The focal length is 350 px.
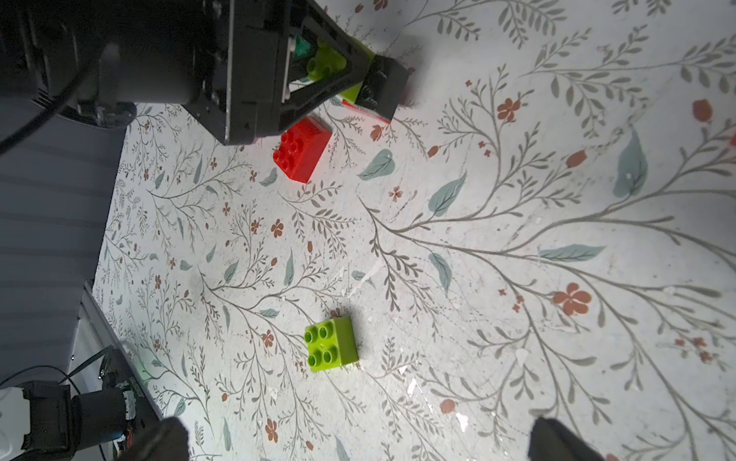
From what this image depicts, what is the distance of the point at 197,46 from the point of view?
0.533 feet

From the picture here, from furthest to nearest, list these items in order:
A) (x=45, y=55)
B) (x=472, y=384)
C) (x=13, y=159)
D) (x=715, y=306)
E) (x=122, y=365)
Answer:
1. (x=13, y=159)
2. (x=122, y=365)
3. (x=472, y=384)
4. (x=715, y=306)
5. (x=45, y=55)

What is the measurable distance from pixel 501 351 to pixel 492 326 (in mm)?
14

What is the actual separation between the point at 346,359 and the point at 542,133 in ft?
0.610

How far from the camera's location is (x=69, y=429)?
1.352 ft

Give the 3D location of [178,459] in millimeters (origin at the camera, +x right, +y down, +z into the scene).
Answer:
(-49, 55, 89)

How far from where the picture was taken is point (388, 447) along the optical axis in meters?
0.242

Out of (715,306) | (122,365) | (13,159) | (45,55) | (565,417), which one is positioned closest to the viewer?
(45,55)

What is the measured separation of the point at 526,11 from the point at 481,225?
0.122 meters

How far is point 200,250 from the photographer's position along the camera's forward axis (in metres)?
0.418

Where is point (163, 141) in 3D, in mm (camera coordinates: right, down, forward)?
(-297, -119, 511)

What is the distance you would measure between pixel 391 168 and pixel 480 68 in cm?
8.4

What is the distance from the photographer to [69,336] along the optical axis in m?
0.676

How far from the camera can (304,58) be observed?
212 millimetres

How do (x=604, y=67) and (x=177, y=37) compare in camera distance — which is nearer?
(x=177, y=37)

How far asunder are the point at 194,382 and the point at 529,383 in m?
0.360

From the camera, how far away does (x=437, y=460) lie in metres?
0.220

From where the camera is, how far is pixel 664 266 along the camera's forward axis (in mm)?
165

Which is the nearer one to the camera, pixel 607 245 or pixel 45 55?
pixel 45 55

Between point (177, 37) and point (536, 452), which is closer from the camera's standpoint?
point (536, 452)

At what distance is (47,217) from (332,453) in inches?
25.19

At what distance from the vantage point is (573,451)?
0.258 ft

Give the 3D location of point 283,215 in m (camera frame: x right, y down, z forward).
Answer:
(-0.079, -0.013, 0.333)
